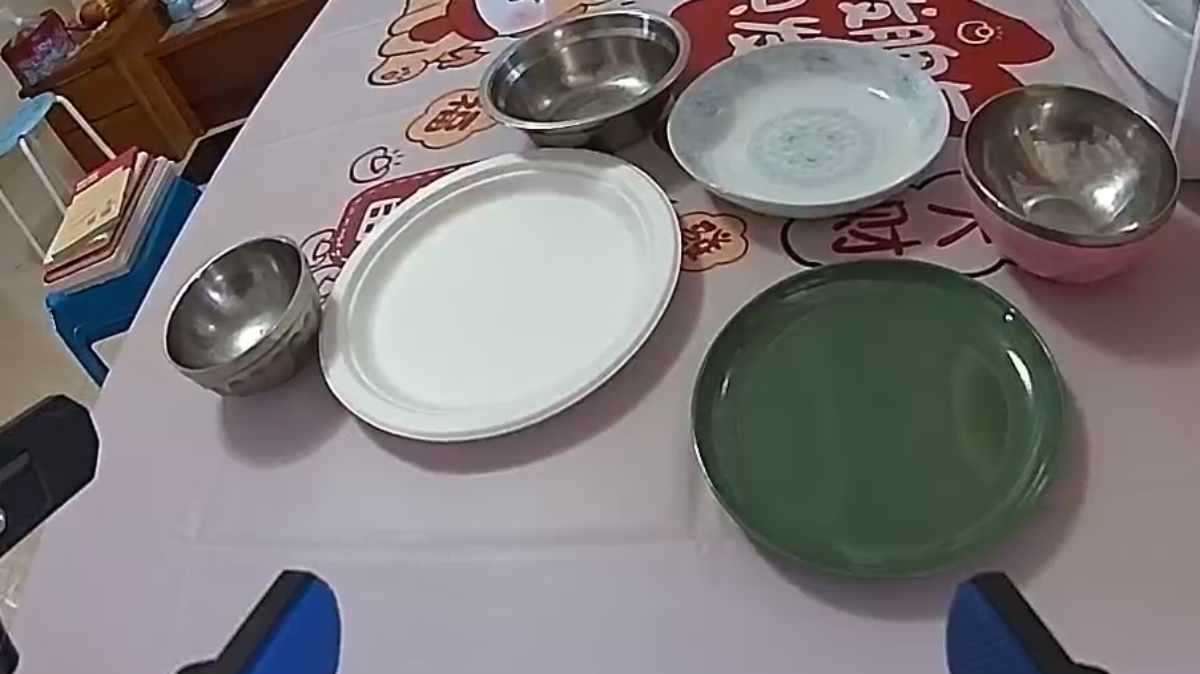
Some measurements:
- Is this statement true or false: the small steel bowl seen at (240, 313) is smaller than the large white plate seen at (499, 294) in real life?
= true
- Is the arm more likely to bump nearby things while moving the large white plate seen at (499, 294) than while moving the small steel bowl seen at (240, 313)?
= yes
- If this photo were printed on thin paper and viewed from the printed side, on which side would the small steel bowl seen at (240, 313) be: right or left?
= left
